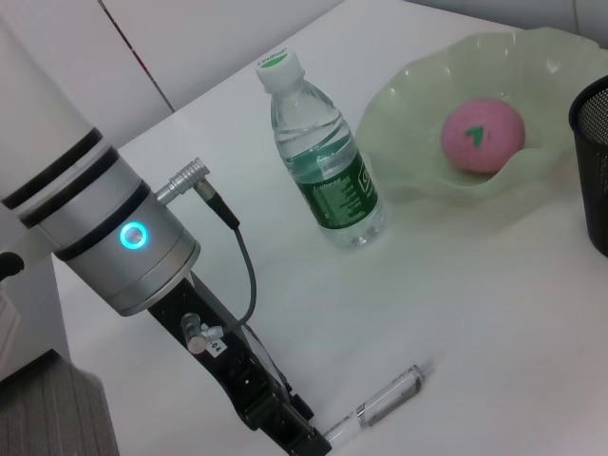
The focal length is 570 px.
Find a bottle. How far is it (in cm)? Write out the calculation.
Location: (323, 157)
Endpoints: (285, 166), (351, 133)
Size in pixels = sqrt((351 - 285)**2 + (166 - 133)**2) = 74 px
Actual size ~ 5.9 cm
Distance = focal length * actual size / size in pixels = 570 * 5.9 / 74 = 45.4 cm
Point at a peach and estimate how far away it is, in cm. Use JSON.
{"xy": [481, 134], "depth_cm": 47.1}
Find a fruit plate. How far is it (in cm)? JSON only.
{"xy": [418, 96], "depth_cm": 57.0}
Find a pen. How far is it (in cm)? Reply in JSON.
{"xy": [380, 408], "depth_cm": 38.1}
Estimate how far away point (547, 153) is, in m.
0.420
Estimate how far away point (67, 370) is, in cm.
178.1
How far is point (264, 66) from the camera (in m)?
0.410
